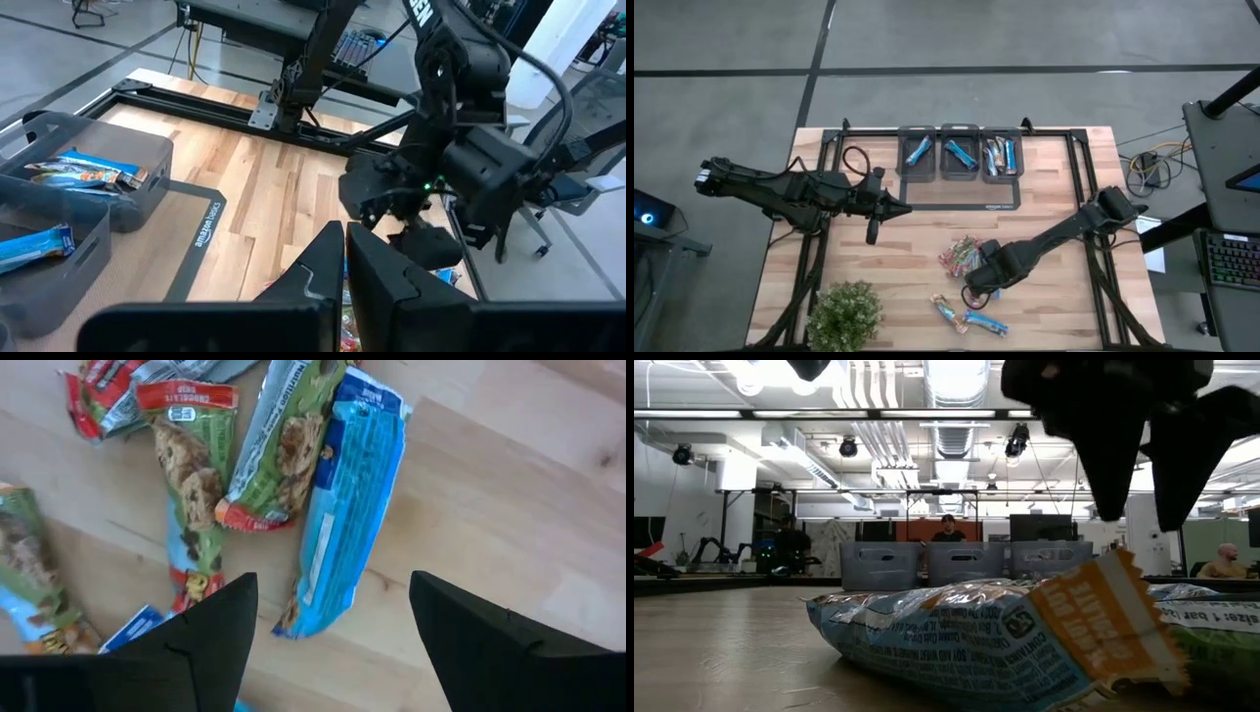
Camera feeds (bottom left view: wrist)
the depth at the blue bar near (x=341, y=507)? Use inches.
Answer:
5.5 in.
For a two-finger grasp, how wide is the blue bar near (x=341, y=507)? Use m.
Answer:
0.034 m.
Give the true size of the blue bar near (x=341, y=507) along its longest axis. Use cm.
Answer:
12.1 cm.
